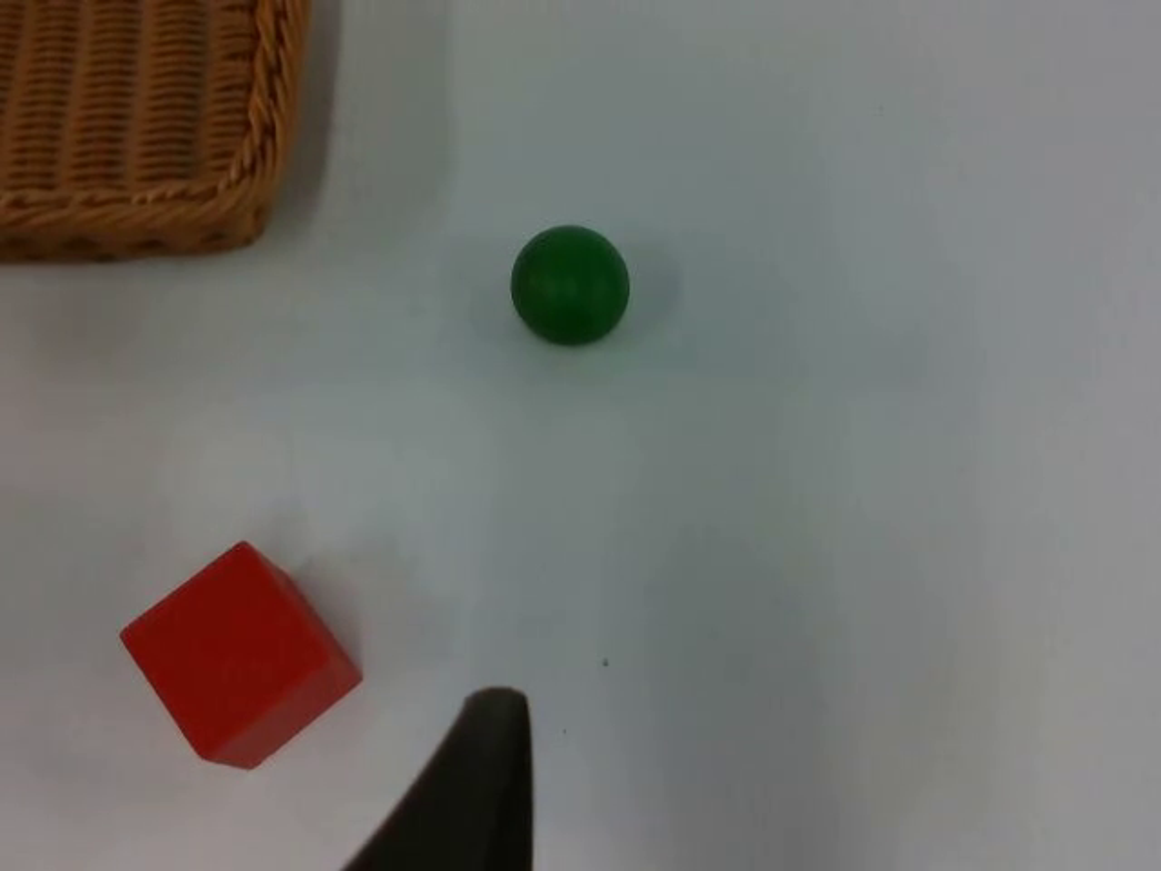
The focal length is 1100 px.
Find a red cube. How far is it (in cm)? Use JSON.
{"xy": [242, 652], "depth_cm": 34.1}
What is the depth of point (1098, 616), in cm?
38.9
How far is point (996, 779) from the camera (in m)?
0.371
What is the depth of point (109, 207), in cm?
37.5
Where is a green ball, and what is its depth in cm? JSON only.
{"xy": [570, 283], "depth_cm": 39.6}
